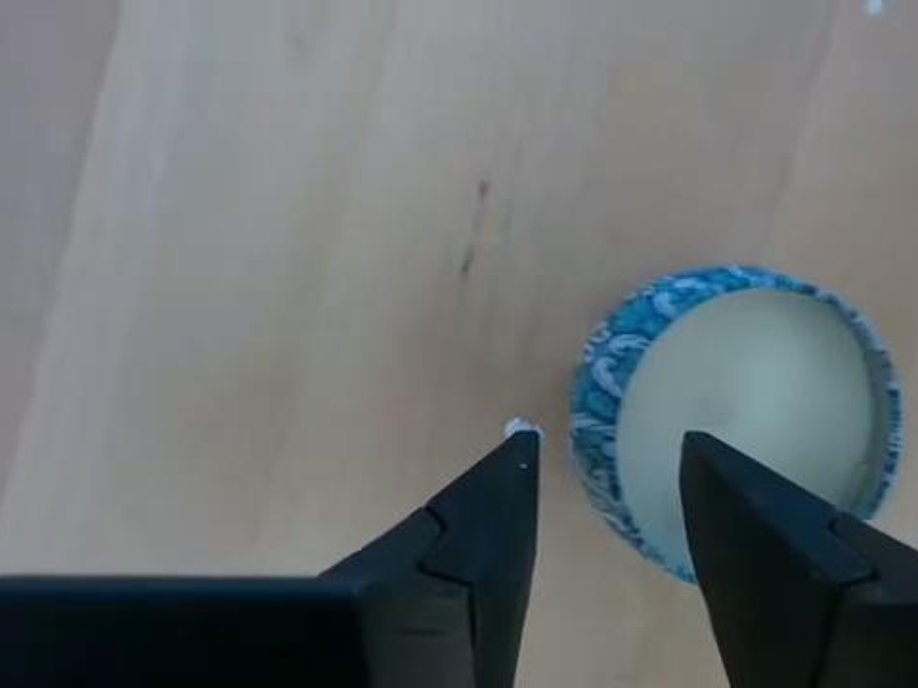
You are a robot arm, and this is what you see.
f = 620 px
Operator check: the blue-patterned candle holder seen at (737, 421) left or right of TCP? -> Hmm, right.
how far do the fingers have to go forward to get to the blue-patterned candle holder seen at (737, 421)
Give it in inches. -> Roughly 0.2 in.
